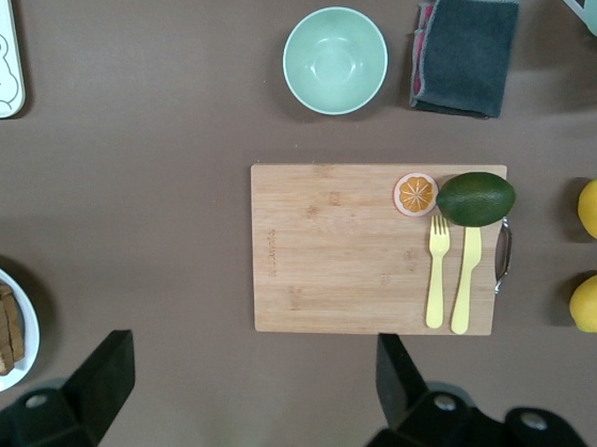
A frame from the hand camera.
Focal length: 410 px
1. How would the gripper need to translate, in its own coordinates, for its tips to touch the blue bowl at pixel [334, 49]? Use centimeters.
The fingertips need to go 7.4 cm right, 19.7 cm up and 37.7 cm forward.
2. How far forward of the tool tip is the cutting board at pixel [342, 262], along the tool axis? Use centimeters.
Looks like 39.4 cm.
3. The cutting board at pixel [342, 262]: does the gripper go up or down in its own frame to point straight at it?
In the end effector's frame, pointing straight at the cutting board at pixel [342, 262] requires the gripper to move down.
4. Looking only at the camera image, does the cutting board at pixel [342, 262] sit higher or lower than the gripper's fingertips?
The cutting board at pixel [342, 262] is higher in the camera image.
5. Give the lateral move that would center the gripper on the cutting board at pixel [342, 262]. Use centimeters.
9.0 cm right, more or less.
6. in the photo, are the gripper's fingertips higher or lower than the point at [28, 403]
In the photo, the gripper's fingertips appear higher than the point at [28, 403].
